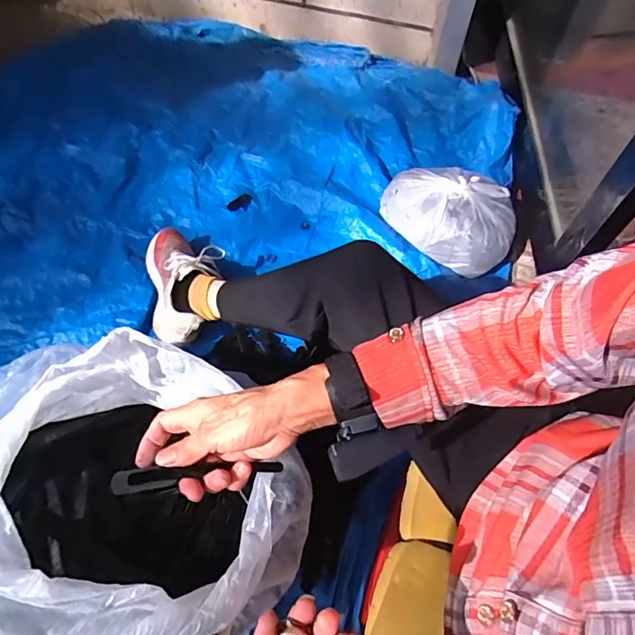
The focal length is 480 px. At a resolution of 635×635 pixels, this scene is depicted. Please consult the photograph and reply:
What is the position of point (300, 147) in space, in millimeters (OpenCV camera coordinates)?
(-39, -400, 1129)

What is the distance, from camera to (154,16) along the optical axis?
4.448ft

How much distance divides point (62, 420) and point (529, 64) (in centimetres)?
144.8

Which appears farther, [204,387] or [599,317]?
[204,387]

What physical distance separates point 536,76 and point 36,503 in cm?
153.6

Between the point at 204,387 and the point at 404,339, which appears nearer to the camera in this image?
the point at 404,339

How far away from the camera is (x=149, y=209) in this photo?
3.464 ft

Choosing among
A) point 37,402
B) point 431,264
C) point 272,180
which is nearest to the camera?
point 37,402

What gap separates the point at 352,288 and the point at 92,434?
1.091ft

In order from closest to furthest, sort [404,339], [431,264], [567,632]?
[567,632]
[404,339]
[431,264]

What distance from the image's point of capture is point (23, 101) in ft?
3.79

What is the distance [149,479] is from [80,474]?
14.3 cm

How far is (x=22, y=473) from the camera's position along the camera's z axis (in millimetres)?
491

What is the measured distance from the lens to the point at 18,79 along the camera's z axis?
119.4cm

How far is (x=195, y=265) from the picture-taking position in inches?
33.57

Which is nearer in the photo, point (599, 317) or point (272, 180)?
point (599, 317)

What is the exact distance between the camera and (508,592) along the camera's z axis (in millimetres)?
307

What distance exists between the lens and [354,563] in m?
0.70

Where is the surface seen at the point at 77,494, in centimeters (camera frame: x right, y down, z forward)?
(-23.4, 17.2, 46.8)

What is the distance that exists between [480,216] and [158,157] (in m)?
0.76

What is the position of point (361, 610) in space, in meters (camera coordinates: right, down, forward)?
(0.061, 0.406, 0.665)

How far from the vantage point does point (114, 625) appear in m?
0.36

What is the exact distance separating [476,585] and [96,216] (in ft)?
3.27
